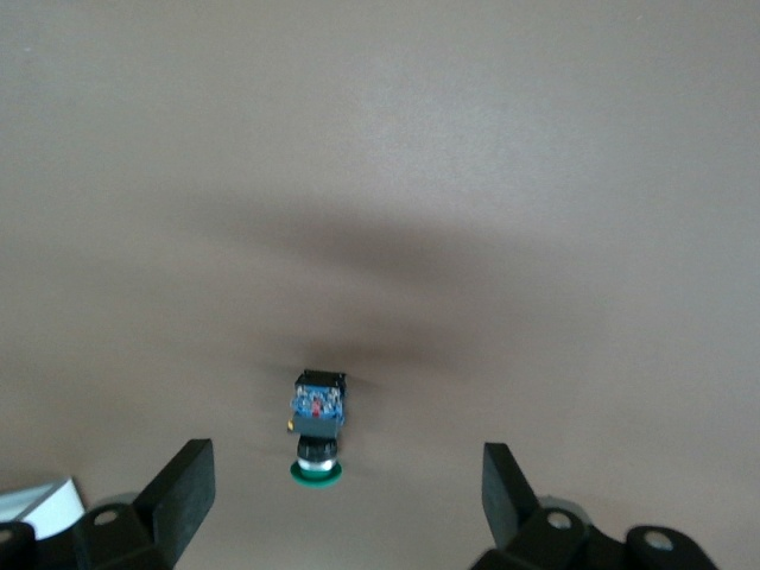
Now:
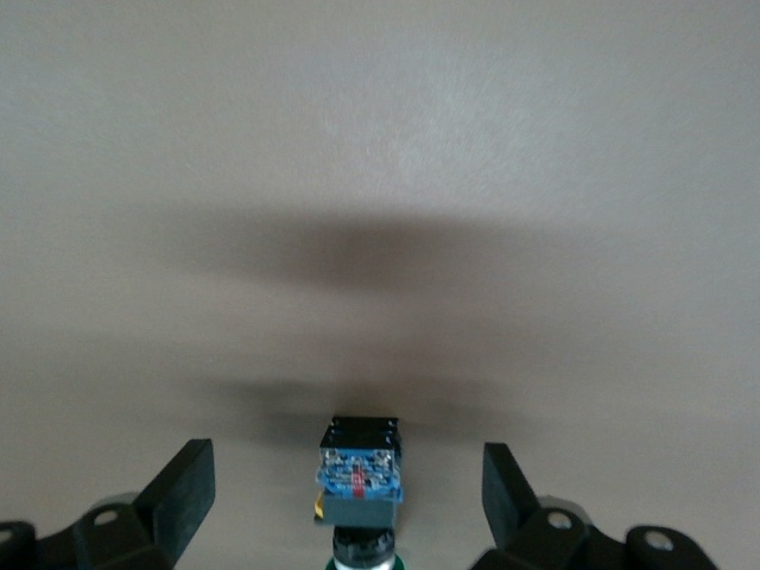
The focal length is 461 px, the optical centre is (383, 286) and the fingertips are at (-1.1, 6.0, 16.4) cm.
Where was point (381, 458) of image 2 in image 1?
[331, 394]
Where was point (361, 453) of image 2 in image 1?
[319, 390]
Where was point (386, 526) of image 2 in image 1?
[331, 437]
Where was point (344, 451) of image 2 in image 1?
[309, 387]
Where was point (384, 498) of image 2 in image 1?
[331, 419]
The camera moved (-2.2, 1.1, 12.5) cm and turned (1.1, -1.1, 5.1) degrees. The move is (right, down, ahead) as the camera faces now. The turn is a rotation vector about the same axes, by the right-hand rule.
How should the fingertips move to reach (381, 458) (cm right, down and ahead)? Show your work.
Match in image 1: (331, 394)
Lens distortion: small
With the camera's turn undone = (331, 394) rotated by (-1.1, 1.1, -5.1) degrees = (350, 407)
Shift in y = 407 - 458 = -51 px
Pixels from centre = 407 - 286 = 121 px
Depth = (focal length · move down - pixels from centre · move ahead) / shift = (461 · 1.1 - 121 · 12.5) / (-51) = (507.1 - 1512.5) / (-51) = -1005.4 / (-51) = 19.7 cm
Right of the camera = (x - centre x) · depth / focal length = (381 - 383) · 19.7 / 461 = -0.1 cm
Down from the camera = (y - centre y) · depth / focal length = (458 - 286) · 19.7 / 461 = 7.4 cm
Offset = (right, down, depth) - fingertips = (-0.1, 7.4, 19.7) - (-1.1, 6.0, 16.4) = (1.0, 1.4, 3.3) cm
Between the fingers? no
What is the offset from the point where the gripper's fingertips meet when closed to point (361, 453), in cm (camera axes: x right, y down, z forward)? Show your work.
Match in image 1: (319, 390)
Lens distortion: small
With the camera's turn undone = (319, 390) rotated by (-1.1, 1.1, -5.1) degrees = (338, 404)
Shift in y = 404 - 453 = -49 px
Pixels from centre = 404 - 286 = 118 px
Depth = (focal length · move down - pixels from centre · move ahead) / shift = (461 · 1.1 - 118 · 12.5) / (-49) = (507.1 - 1475) / (-49) = -967.9 / (-49) = 19.8 cm
Right of the camera = (x - centre x) · depth / focal length = (361 - 383) · 19.8 / 461 = -0.9 cm
Down from the camera = (y - centre y) · depth / focal length = (453 - 286) · 19.8 / 461 = 7.2 cm
Offset = (right, down, depth) - fingertips = (-0.9, 7.2, 19.8) - (-1.1, 6.0, 16.4) = (0.2, 1.2, 3.4) cm
Between the fingers? no
